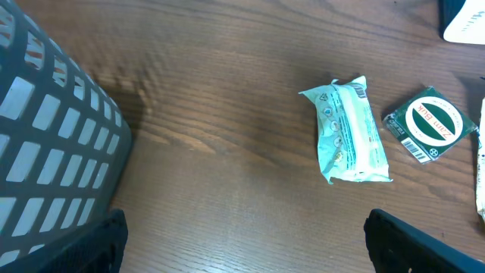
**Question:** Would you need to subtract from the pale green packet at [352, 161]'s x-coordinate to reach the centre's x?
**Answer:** Yes.

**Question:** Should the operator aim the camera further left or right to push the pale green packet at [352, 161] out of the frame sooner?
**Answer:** Left.

